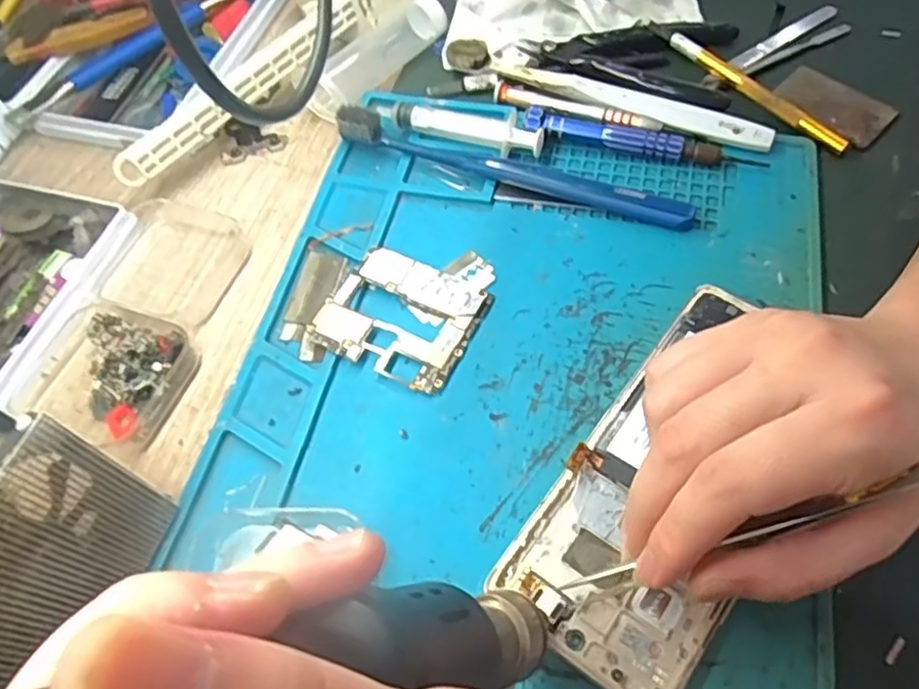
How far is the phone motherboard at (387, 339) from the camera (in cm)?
30.3
